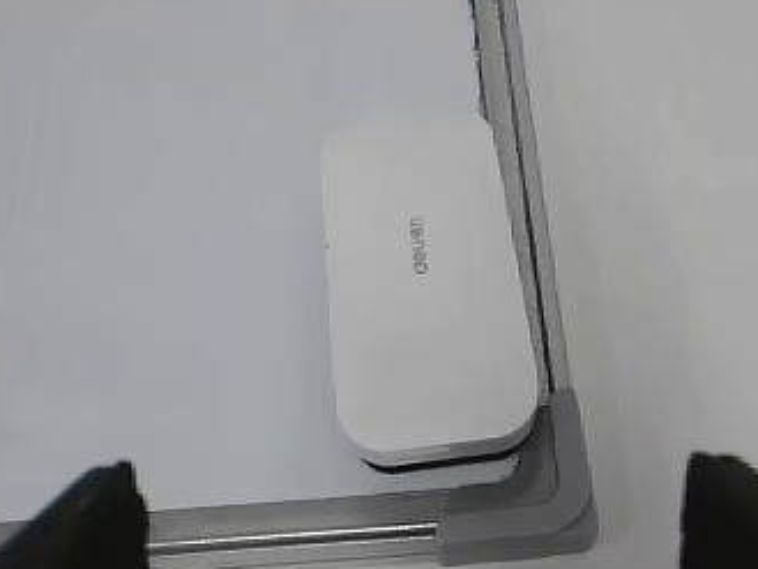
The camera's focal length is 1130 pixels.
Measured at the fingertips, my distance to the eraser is 23.0 centimeters.
